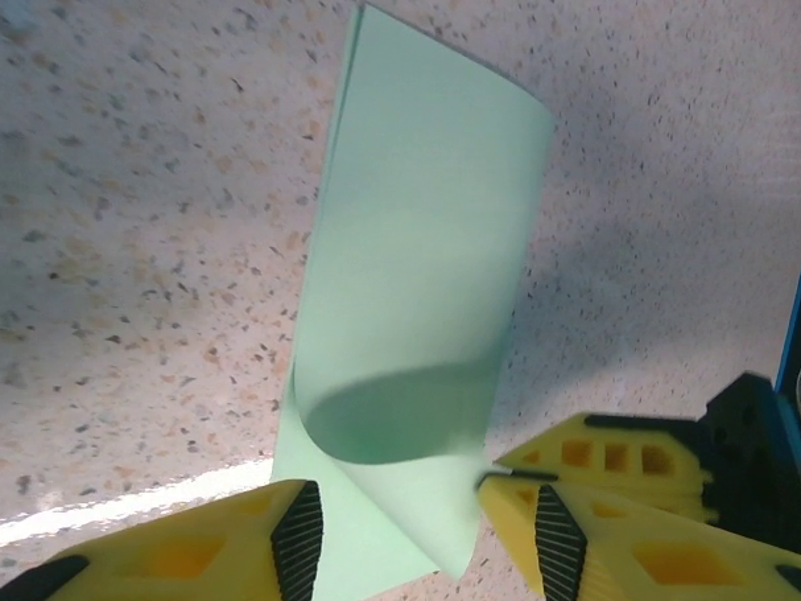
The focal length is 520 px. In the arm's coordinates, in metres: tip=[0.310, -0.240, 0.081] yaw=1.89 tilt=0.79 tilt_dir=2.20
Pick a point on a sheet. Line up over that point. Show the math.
Sheet: pixel (422, 238)
Spot straight below the gripper: (254, 393)
Offset right in the picture ≈ 0.062 m
Offset up in the picture ≈ 0.038 m
Picture right, in the arm's axes = (cos(yaw), sin(yaw)) = (cos(1.89), sin(1.89)) = (-0.314, 0.949)
Picture up, in the arm's axes = (-sin(yaw), cos(yaw)) = (-0.949, -0.314)
Move = offset right × picture right + offset up × picture up = 0.062 × (-0.314, 0.949) + 0.038 × (-0.949, -0.314) = (-0.056, 0.047) m
New position = tip + move = (0.310, -0.240) + (-0.056, 0.047) = (0.254, -0.193) m
Length of the move = √((-0.056)² + 0.047²) = 0.073 m
Already lined up (within 0.02 m)? 0.073 ≥ 0.02, so no
